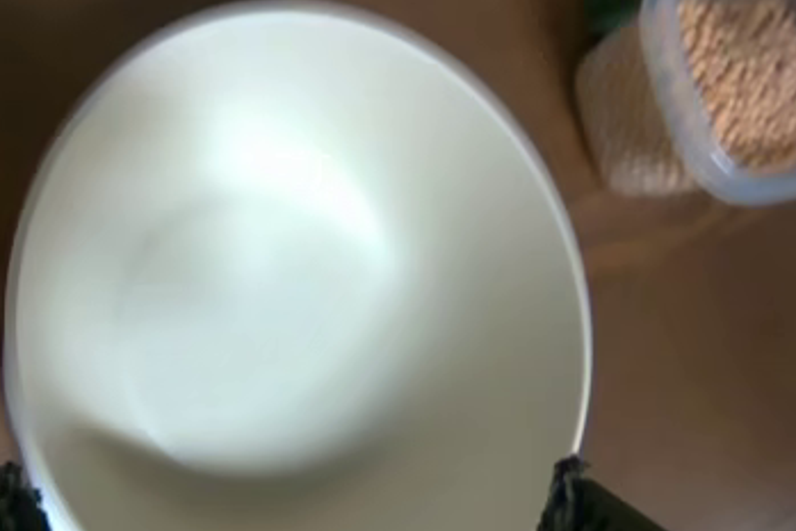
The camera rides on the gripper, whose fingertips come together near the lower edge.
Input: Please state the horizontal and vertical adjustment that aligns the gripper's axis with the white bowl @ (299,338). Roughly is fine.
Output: 1 mm right and 64 mm down
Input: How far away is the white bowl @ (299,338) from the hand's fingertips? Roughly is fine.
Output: ~158 mm
